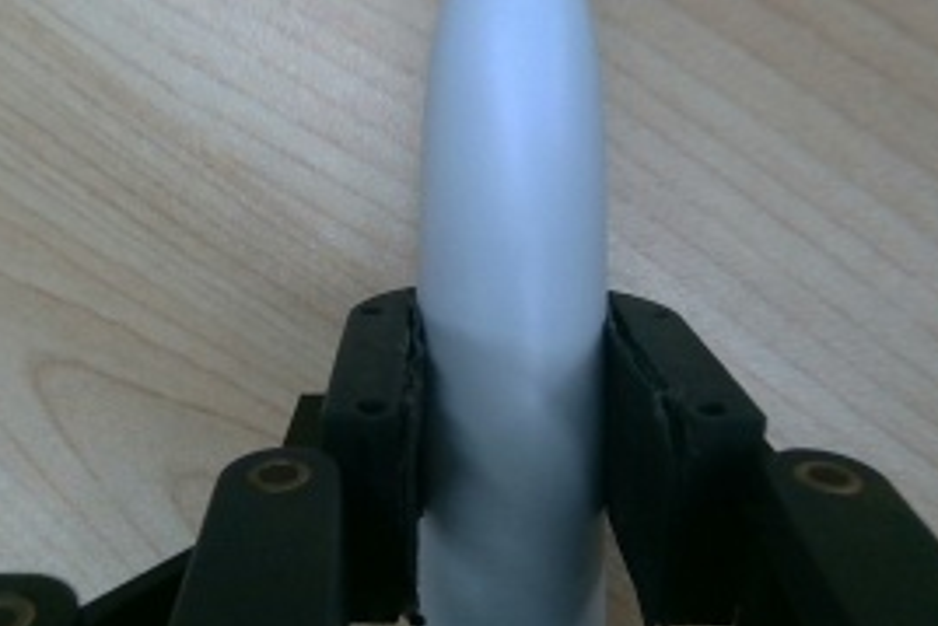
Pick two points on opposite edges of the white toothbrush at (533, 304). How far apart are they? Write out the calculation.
True span ≈ 2.3 cm
Edge pixels: (418, 304), (603, 304)
Apparent span = 603 − 418 = 185 px
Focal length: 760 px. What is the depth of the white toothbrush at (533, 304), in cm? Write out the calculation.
Distance from the camera = focal length × true span ÷ apparent span = 760 × 2.3 ÷ 185 = 9.4 cm
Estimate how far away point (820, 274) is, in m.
0.12
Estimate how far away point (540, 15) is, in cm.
9.0
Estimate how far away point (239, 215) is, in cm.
12.0
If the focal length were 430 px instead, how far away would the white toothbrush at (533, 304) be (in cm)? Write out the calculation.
Distance from the camera = focal length × true span ÷ apparent span = 430 × 2.3 ÷ 185 = 5.3 cm
